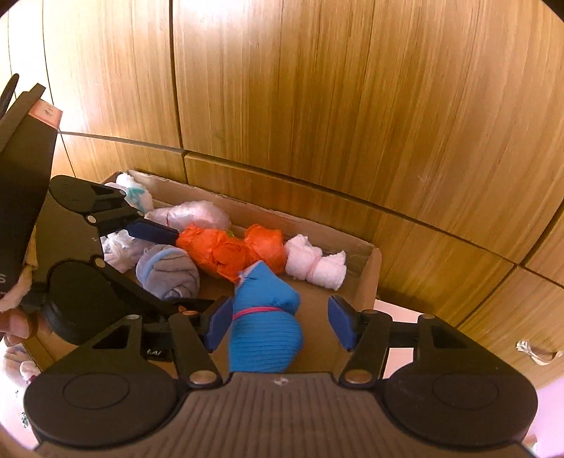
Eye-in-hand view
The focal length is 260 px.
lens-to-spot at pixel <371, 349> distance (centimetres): 6
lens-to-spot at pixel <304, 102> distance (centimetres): 17
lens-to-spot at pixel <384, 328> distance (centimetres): 8
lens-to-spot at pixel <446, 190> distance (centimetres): 16
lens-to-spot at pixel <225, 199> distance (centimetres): 25
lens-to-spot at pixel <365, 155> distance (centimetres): 17
